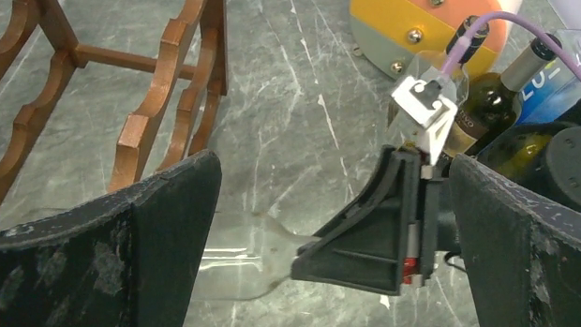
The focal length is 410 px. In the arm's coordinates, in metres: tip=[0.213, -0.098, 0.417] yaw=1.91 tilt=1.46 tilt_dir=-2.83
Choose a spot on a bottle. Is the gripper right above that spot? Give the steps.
Bottle: at (487, 113)
Where the gripper would land: (258, 298)
Offset right in the picture: about 0.227 m
Offset up in the picture: about 0.185 m
Picture right, in the arm's axes = (cos(yaw), sin(yaw)) = (cos(1.91), sin(1.91)) = (-0.333, 0.943)
Picture up, in the arm's axes = (-sin(yaw), cos(yaw)) = (-0.943, -0.333)
Move = offset right * picture right + offset up * picture up = 0.227 * (-0.333, 0.943) + 0.185 * (-0.943, -0.333) = (-0.250, 0.152) m
Target = tip + move = (0.213, -0.098) + (-0.250, 0.152) = (-0.037, 0.054) m
Length of the move = sqrt((-0.250)^2 + 0.152^2) = 0.293 m
Lined up (within 0.02 m)? 0.293 >= 0.02, so no
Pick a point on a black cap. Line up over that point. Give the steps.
Black cap: at (545, 53)
Where the gripper would land: (258, 298)
Offset right in the picture: about 0.236 m
Offset up in the picture: about 0.197 m
Picture right, in the arm's axes = (cos(yaw), sin(yaw)) = (cos(1.91), sin(1.91)) = (-0.333, 0.943)
Picture up, in the arm's axes = (-sin(yaw), cos(yaw)) = (-0.943, -0.333)
Move = offset right * picture right + offset up * picture up = 0.236 * (-0.333, 0.943) + 0.197 * (-0.943, -0.333) = (-0.264, 0.157) m
Target = tip + move = (0.213, -0.098) + (-0.264, 0.157) = (-0.051, 0.059) m
Length of the move = sqrt((-0.264)^2 + 0.157^2) = 0.307 m
Lined up already (within 0.02 m)? 0.307 >= 0.02, so no
